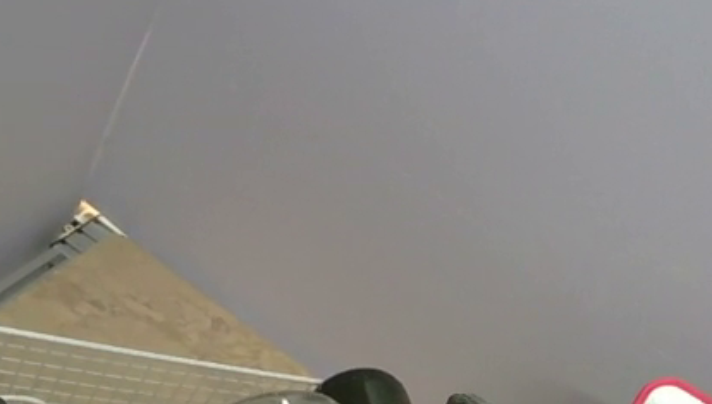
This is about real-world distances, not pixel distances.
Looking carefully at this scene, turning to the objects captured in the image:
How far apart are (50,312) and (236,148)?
0.230m

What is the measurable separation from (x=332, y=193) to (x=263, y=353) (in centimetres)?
18.2

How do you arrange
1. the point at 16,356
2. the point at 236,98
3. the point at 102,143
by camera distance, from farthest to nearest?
1. the point at 102,143
2. the point at 236,98
3. the point at 16,356

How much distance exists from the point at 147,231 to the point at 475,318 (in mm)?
348

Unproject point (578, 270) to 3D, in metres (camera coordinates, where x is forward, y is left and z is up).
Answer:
(0.653, -0.186, -0.060)

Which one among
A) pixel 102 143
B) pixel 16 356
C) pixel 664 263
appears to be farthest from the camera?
pixel 102 143

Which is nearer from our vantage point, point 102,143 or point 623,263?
point 623,263

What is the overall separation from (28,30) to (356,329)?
404 millimetres

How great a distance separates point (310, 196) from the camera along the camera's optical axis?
2.306ft

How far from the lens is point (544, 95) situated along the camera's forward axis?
61.8cm

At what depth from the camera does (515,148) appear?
63.7 cm

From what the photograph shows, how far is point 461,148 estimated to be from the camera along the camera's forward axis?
0.649m

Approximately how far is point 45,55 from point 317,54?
22.7 centimetres

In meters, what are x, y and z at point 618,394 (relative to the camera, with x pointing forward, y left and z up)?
(0.677, -0.232, -0.173)

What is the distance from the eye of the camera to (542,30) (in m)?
0.602

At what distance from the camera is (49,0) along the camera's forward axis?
0.517 metres

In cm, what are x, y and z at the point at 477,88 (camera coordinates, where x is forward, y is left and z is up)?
(63.0, -9.5, 9.0)

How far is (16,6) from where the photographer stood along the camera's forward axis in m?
0.486

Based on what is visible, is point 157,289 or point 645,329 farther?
point 157,289

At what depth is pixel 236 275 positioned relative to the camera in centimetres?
75.2

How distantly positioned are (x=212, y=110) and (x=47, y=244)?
0.236 metres

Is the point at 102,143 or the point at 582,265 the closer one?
the point at 582,265

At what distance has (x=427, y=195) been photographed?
67.0 centimetres
